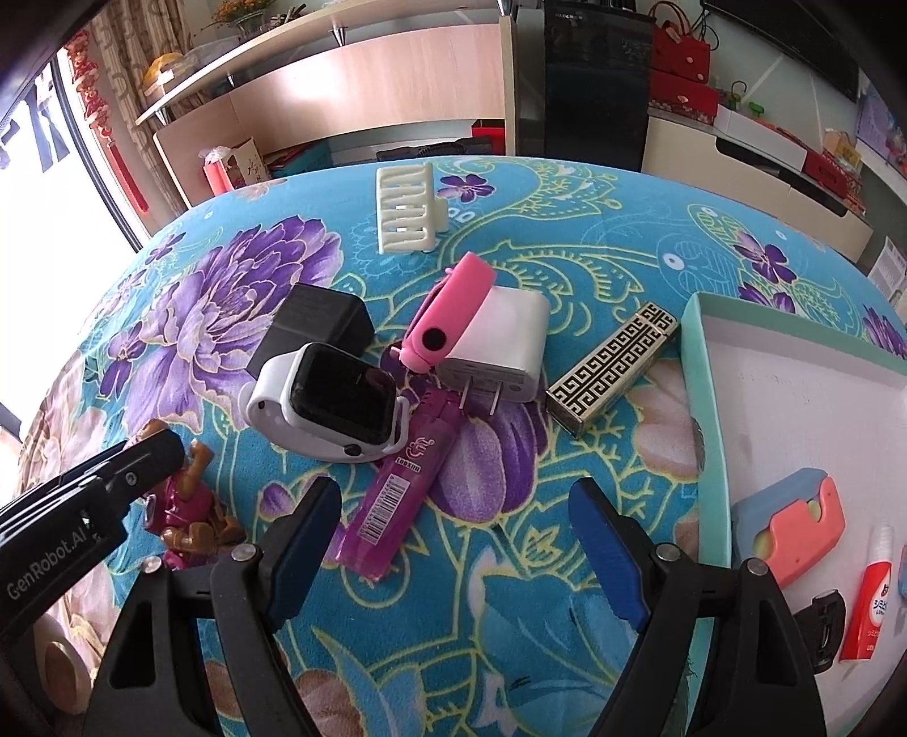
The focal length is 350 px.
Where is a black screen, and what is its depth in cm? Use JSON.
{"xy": [328, 398], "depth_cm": 10.5}
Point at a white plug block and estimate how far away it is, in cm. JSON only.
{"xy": [498, 346], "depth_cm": 13.0}
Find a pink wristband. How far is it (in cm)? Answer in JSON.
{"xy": [446, 318], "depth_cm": 11.9}
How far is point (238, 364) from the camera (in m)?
0.171
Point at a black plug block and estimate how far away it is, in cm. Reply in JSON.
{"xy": [323, 323], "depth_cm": 14.1}
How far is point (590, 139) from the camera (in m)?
0.830
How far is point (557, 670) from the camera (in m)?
0.085
